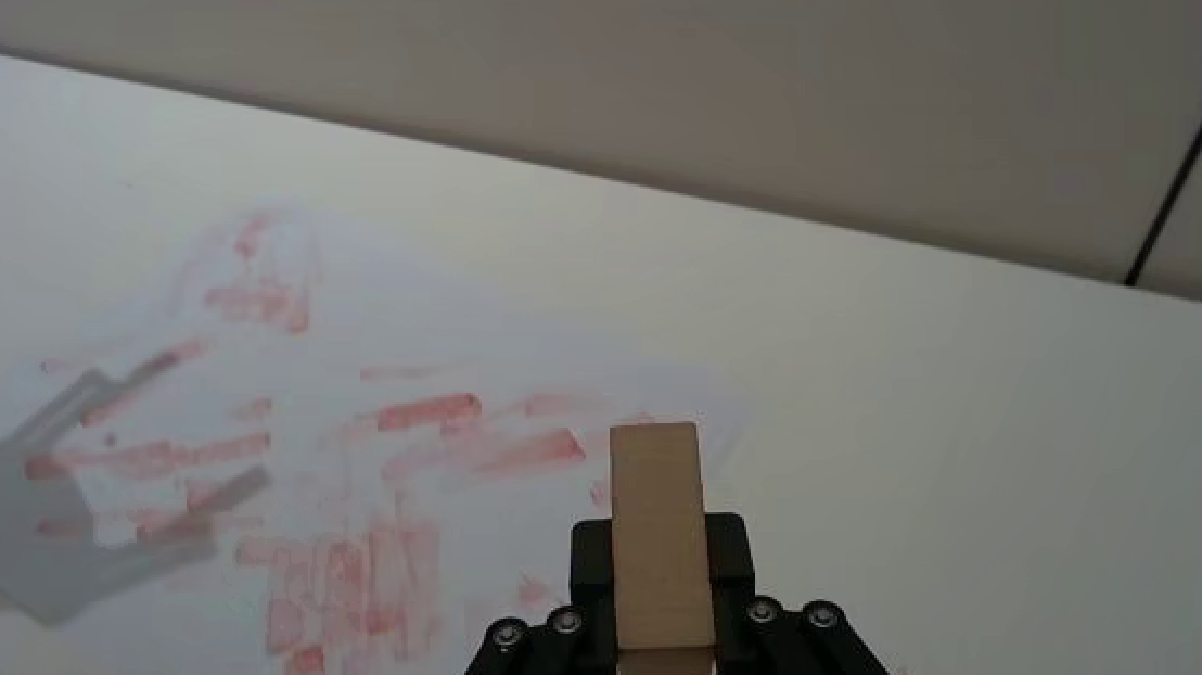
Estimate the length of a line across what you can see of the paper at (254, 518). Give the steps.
True size ≈ 20.8 cm
Edge pixels: (107, 663), (487, 291)
Size in the image = √((487 - 107)² + (663 - 291)²) = 532 px
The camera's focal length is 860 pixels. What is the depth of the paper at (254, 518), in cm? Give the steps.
Depth = focal length × true size / size in the image = 860 × 20.8 / 532 = 33.6 cm
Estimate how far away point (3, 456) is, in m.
0.351
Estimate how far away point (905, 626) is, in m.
0.296
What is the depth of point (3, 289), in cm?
41.4
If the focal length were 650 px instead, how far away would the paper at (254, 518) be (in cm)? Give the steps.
Depth = focal length × true size / size in the image = 650 × 20.8 / 532 = 25.4 cm
